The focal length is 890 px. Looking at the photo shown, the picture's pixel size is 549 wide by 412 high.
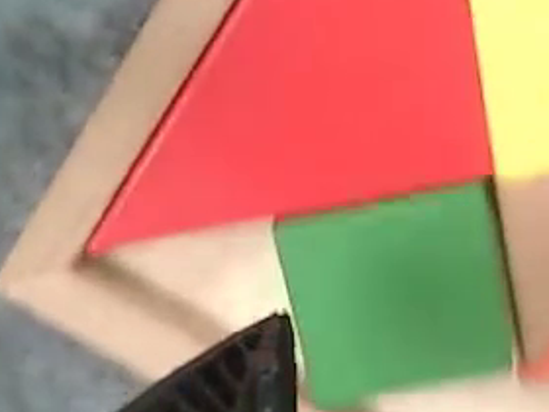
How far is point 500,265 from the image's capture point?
153 millimetres

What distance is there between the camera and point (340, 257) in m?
0.152

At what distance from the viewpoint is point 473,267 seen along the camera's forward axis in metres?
0.151

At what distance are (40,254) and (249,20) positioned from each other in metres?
0.055

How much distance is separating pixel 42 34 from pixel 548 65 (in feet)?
0.275

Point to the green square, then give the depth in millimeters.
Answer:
(397, 295), 153 millimeters

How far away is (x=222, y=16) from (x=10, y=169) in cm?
4.8

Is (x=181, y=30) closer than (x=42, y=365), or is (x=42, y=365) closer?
(x=181, y=30)

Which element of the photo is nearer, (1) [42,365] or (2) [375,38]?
(2) [375,38]

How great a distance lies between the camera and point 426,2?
0.137m

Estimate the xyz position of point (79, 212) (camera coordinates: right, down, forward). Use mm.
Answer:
(-33, 1, 153)

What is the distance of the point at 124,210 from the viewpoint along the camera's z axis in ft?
0.495

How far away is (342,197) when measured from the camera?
0.486 feet

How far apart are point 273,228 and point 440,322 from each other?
0.034 meters

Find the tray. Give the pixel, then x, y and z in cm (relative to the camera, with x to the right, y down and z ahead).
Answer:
[167, 59], at (-1.7, -2.3, 14.4)

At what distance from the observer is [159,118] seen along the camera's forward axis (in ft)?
0.483

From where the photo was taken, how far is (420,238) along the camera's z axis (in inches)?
5.90

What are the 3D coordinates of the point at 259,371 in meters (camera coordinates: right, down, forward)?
(-0.002, 0.021, 0.113)
